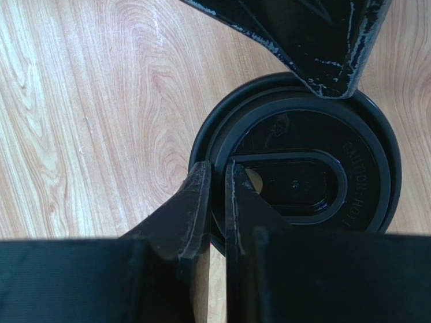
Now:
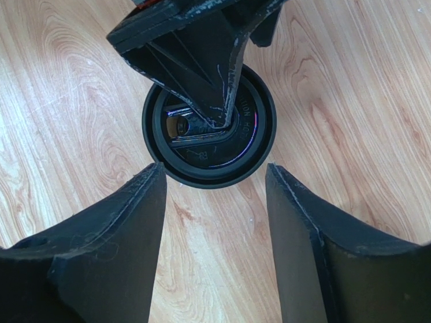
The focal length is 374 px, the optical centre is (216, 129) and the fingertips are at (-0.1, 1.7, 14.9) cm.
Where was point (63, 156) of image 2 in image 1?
[111, 154]
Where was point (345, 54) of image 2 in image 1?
out of view
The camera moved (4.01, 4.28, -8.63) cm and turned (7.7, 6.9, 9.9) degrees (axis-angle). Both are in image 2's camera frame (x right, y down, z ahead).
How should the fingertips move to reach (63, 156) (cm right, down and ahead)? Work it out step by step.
Match in image 1: (111, 154)
Lens distortion: small
With the camera's turn undone = (111, 154) rotated by (-7.7, -6.9, -9.9) degrees = (69, 230)
Parallax in y = 230 - 156 = 74 px
Pixels from centre = 230 - 129 = 101 px
Depth = (focal length * move down - pixels from centre * move ahead) / parallax = (374 * 4.28 - 101 * (-8.63)) / 74 = (1600.72 - (-871.63)) / 74 = 2472.35 / 74 = 33.4 cm
Right of the camera = (x - centre x) * depth / focal length = (63 - 216) * 33.4 / 374 = -13.7 cm
Down from the camera = (y - centre y) * depth / focal length = (156 - 129) * 33.4 / 374 = 2.4 cm
From the fingertips = (right, down, depth) - fingertips = (-13.7, 2.4, 33.4) - (-0.1, 1.7, 14.9) = (-13.6, 0.7, 18.5) cm
Between the fingers? no
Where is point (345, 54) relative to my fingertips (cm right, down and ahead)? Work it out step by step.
Match in image 1: out of view, so can't triangulate
Depth by eye ≈ 36.4 cm
Right of the camera = (x - centre x) * depth / focal length = (345 - 216) * 36.4 / 374 = 12.6 cm
Down from the camera = (y - centre y) * depth / focal length = (54 - 129) * 36.4 / 374 = -7.3 cm
From the fingertips = (right, down, depth) - fingertips = (12.6, -7.3, 36.4) - (-0.1, 1.7, 14.9) = (12.7, -9.0, 21.5) cm
Between the fingers? no
